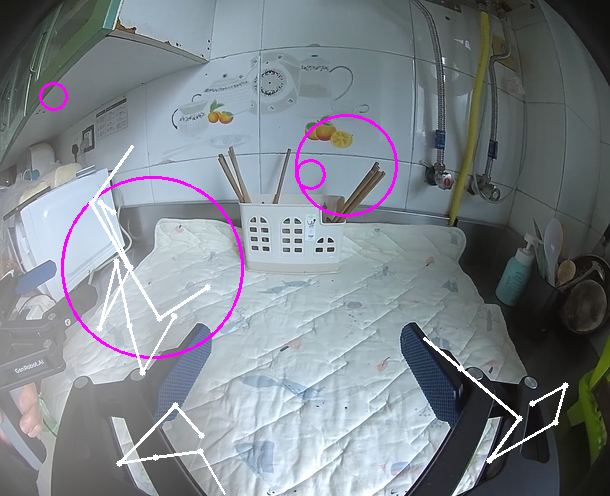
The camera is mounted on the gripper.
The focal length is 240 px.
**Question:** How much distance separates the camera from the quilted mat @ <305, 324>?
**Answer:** About 0.345 m from the camera.

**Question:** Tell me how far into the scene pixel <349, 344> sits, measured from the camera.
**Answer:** 0.310 m.

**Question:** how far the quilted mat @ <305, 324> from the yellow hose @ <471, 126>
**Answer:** Around 0.506 m, point to point.

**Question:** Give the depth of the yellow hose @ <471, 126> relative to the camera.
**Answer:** The yellow hose @ <471, 126> sits about 0.334 m away.

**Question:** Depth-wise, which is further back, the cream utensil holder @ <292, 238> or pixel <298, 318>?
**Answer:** The cream utensil holder @ <292, 238> is more distant.

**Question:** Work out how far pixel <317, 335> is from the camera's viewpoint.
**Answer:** Pixel <317, 335> sits about 0.325 m away.

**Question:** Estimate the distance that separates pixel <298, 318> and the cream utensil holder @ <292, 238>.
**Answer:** I get 0.150 m.

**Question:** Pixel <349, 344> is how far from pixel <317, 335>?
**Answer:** Looks like 0.049 m.

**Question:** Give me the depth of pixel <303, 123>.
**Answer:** I'd estimate 0.430 m.

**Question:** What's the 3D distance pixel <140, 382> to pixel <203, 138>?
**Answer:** It's about 0.549 m.

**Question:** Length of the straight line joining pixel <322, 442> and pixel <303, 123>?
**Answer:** Around 0.531 m, point to point.

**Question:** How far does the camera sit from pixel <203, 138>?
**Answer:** That's 0.462 m.

